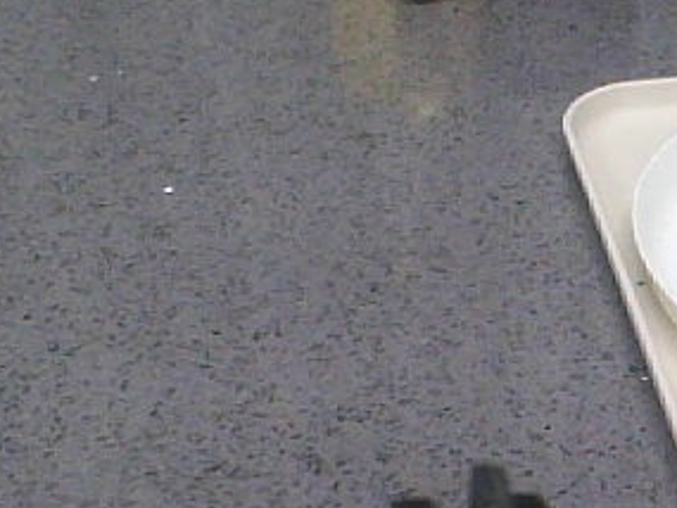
Q: How far back from the lens is point [597, 497] (inches)? Answer in JSON.
A: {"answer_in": 12.4}
Q: Please identify which of point [96, 274] and point [288, 506] is nearest the camera. Answer in JSON.
A: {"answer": "point [288, 506]"}
Q: I'm wondering how far point [96, 274] is from point [592, 110]. Report lengths in inches. Answer in JSON.
A: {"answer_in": 8.1}
Q: So is point [424, 191] further from the camera than 30 inches, would you say? Answer in JSON.
A: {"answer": false}
Q: Point [454, 314] is how far from the camera (inches)? Answer in JSON.
A: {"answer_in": 15.1}
Q: how far away is point [592, 110] from the camera in this shot
Report lengths in inches. Answer in JSON.
A: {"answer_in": 18.6}
Q: Is distance camera to point [566, 399] smaller than 29 inches? Answer in JSON.
A: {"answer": true}
